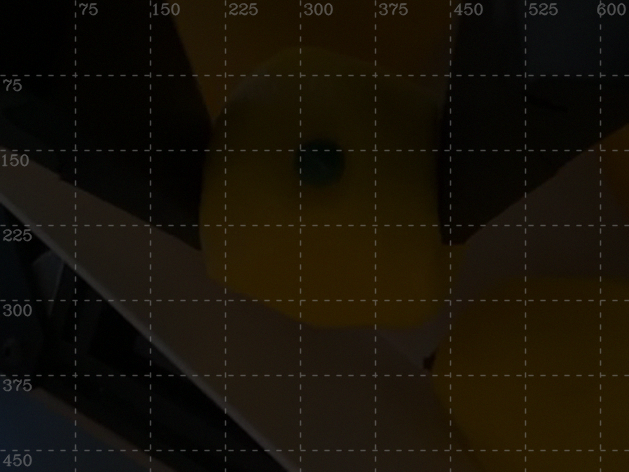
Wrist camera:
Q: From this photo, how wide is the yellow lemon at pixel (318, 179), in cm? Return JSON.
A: {"estimate_cm": 3.5}
